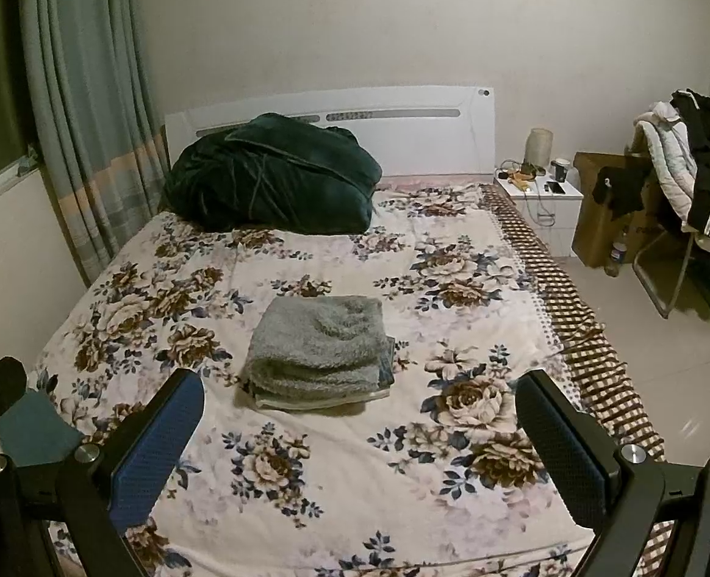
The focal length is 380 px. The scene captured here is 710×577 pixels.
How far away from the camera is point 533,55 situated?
51.30 inches

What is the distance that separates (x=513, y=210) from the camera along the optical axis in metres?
1.23

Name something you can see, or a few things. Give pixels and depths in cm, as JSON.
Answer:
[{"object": "nightstand", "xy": [541, 195], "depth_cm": 139.7}]

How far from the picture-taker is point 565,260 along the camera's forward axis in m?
1.64

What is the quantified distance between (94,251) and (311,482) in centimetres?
111.3

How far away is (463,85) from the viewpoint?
1400 mm

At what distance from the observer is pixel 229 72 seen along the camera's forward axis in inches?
52.96

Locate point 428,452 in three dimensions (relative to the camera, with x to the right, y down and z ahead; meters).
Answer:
(0.115, 0.263, 0.554)

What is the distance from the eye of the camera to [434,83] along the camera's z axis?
1.40m

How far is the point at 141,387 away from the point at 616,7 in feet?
7.69

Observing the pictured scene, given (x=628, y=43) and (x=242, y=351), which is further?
(x=628, y=43)

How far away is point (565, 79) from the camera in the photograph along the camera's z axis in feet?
4.45

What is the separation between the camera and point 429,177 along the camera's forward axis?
1511mm

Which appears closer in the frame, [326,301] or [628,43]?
[326,301]

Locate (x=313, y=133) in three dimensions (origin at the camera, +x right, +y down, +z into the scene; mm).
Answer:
(-149, -548, 1253)

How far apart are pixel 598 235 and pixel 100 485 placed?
1859mm

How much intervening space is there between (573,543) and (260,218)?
45.04 inches

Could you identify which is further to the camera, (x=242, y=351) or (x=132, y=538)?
(x=242, y=351)
